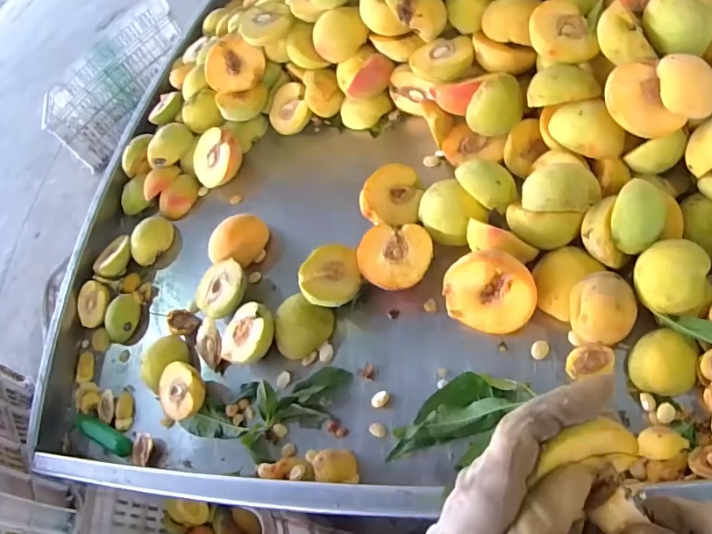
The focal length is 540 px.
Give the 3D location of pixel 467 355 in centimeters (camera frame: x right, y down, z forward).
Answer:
(9.1, 7.2, 43.0)

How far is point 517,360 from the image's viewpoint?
1.339 feet

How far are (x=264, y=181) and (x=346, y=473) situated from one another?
1.219ft

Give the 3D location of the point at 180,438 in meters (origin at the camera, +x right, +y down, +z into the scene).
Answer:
(-0.187, 0.159, 0.509)

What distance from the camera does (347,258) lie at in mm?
485

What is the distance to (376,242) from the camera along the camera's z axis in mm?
477

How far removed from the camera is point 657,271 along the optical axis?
342 mm

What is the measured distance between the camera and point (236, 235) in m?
0.55

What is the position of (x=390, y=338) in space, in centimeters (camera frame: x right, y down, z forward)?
(3.0, 6.2, 46.7)

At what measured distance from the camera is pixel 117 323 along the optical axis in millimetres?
602

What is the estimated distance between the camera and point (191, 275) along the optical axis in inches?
24.24

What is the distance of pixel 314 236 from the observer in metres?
0.57

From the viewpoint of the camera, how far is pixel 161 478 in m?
0.45
